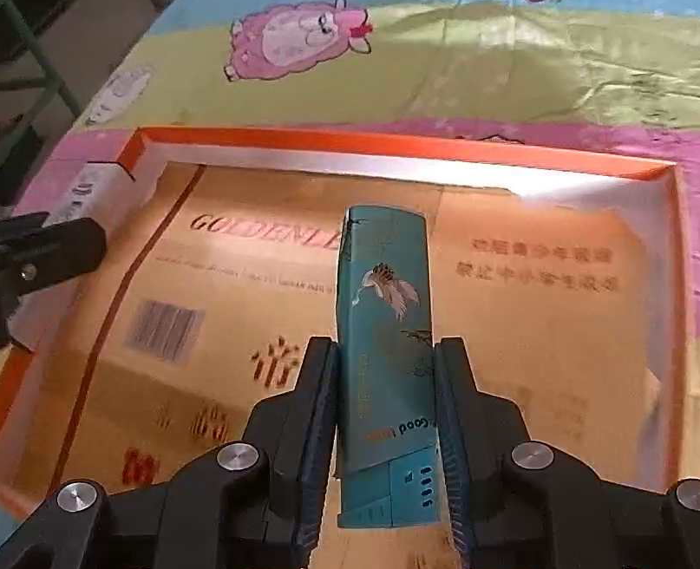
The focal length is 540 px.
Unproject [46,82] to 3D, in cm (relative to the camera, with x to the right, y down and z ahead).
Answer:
(-97.6, -59.8, 141.1)

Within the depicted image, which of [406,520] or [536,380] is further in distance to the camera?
[536,380]

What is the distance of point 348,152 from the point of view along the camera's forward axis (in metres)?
0.264

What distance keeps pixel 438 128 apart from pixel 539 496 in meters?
0.249

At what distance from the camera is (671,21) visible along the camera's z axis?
0.978 feet

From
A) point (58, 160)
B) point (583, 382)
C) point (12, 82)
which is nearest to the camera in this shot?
point (583, 382)

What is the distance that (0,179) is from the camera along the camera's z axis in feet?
4.460

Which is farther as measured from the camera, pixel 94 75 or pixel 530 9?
pixel 94 75

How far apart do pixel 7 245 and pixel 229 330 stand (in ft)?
0.396

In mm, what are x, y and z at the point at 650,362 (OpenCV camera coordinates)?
(119, 34, 189)

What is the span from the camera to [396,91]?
1.027 ft

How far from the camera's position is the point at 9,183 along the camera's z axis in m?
1.392

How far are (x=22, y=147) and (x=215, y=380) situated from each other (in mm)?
1606

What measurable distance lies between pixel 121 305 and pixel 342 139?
0.144 meters

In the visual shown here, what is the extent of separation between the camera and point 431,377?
12.2 cm

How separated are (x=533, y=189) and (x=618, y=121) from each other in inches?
3.22

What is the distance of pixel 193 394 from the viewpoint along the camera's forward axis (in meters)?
0.232

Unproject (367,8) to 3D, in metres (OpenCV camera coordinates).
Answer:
(0.011, -0.210, 0.371)

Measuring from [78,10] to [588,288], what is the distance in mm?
2674

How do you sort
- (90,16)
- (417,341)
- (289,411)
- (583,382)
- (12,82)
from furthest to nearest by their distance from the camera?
(90,16) → (12,82) → (583,382) → (417,341) → (289,411)

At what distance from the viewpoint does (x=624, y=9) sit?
0.313m

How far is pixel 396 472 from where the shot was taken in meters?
0.111

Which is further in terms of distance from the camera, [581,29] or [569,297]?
[581,29]
